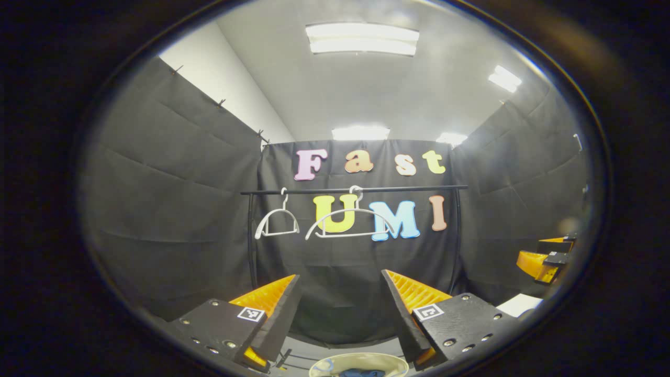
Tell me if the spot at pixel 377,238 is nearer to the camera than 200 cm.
Yes.

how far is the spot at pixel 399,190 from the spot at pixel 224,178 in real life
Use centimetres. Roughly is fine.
118 cm.

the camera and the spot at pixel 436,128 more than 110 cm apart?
Yes.

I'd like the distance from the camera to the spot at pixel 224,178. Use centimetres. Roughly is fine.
106 cm.

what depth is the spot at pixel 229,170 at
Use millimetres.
1114 mm.

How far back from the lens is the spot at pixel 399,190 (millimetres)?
629 mm.

